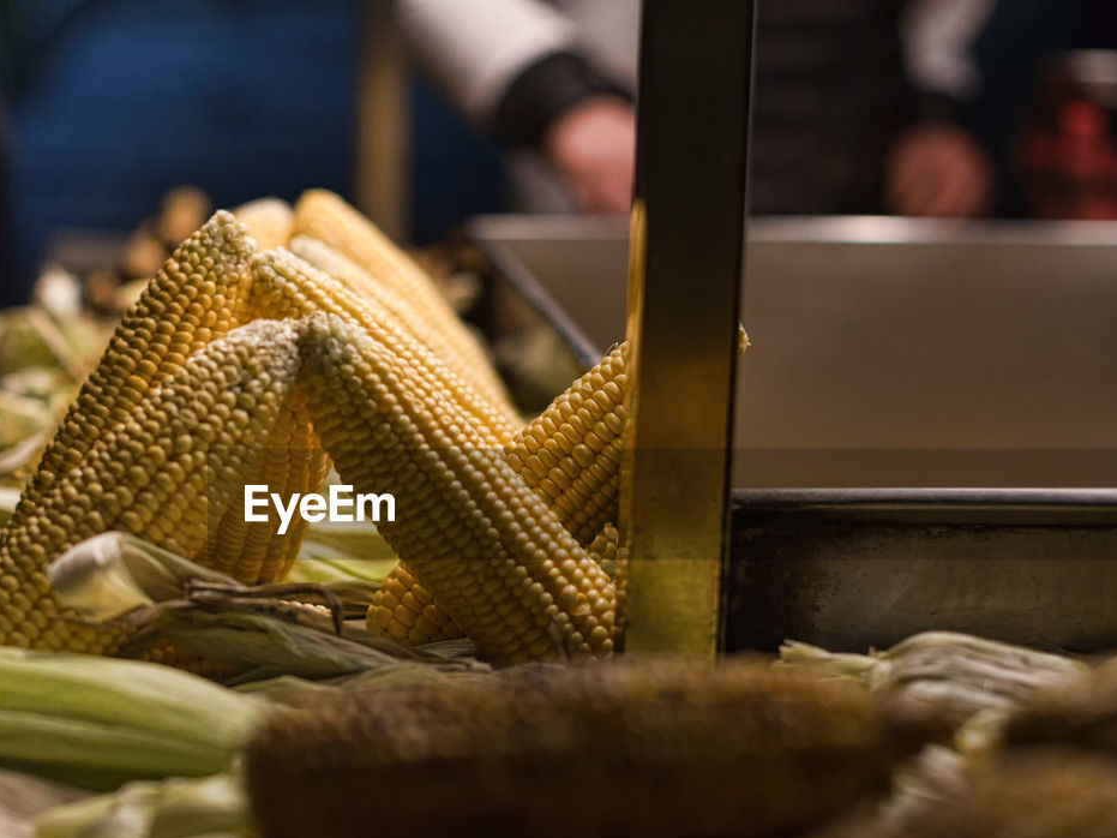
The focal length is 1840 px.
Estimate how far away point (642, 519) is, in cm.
66.9
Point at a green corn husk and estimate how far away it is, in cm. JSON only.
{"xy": [35, 712], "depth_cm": 65.0}
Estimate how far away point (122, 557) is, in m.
0.666
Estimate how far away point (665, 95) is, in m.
0.642
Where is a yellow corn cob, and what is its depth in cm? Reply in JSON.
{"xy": [139, 489], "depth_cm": 68.2}
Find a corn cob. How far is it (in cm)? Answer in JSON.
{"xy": [559, 770], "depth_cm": 51.6}
